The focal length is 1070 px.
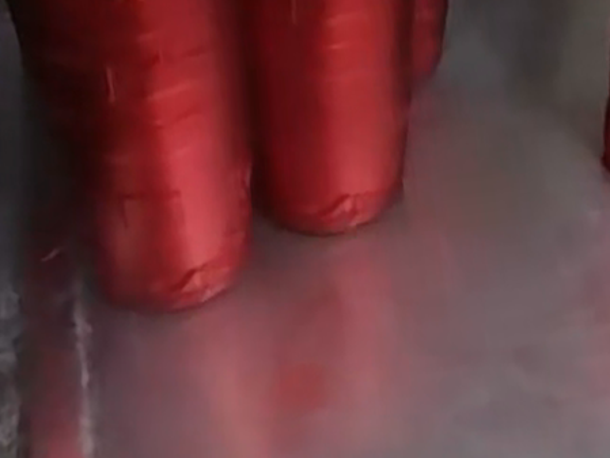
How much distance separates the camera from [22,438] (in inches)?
16.80

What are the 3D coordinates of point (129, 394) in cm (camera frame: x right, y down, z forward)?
(-7.1, 6.7, 44.6)

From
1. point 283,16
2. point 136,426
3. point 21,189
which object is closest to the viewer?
point 283,16

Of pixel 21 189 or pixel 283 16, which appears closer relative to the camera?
pixel 283 16

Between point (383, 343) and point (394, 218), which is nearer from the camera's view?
point (383, 343)

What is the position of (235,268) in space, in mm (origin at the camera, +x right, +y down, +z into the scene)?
(-30, 17, 465)

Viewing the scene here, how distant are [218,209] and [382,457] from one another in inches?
4.59

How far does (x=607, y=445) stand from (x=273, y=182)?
0.576ft

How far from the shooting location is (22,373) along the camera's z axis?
1.480 feet

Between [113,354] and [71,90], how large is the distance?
12.7 cm

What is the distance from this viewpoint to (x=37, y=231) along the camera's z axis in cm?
49.4

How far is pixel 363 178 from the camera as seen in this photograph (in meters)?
0.476

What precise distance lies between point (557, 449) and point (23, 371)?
0.216 m

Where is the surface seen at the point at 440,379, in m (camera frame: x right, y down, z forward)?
(0.056, 0.062, 0.446)

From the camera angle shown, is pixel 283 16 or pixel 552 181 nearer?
pixel 283 16

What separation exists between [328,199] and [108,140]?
0.116m

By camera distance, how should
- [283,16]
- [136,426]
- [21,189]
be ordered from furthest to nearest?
1. [21,189]
2. [136,426]
3. [283,16]

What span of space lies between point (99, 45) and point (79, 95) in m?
0.028

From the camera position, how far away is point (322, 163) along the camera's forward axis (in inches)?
18.26

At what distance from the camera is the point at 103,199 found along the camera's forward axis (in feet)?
1.399

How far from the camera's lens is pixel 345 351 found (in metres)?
0.466

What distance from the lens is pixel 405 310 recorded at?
47.9cm

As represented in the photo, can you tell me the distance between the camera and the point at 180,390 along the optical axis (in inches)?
17.68
